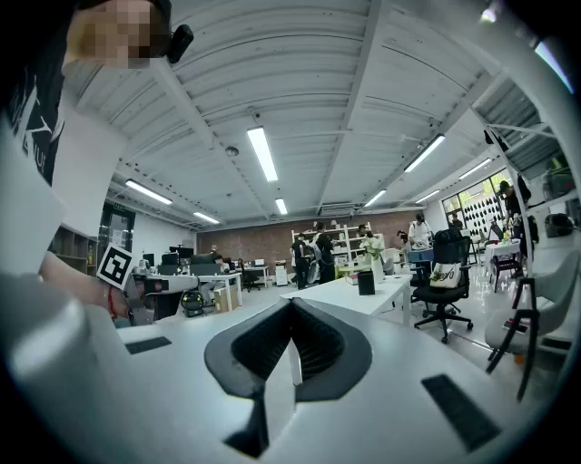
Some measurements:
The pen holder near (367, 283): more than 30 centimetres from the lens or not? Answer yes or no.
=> yes
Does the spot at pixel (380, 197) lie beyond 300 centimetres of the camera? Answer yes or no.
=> yes
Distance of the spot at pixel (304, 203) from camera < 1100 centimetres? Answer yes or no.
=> yes
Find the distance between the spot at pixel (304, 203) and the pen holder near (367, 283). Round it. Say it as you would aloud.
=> four hundred thirty-nine centimetres
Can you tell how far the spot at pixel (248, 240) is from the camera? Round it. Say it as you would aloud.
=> five hundred twenty centimetres
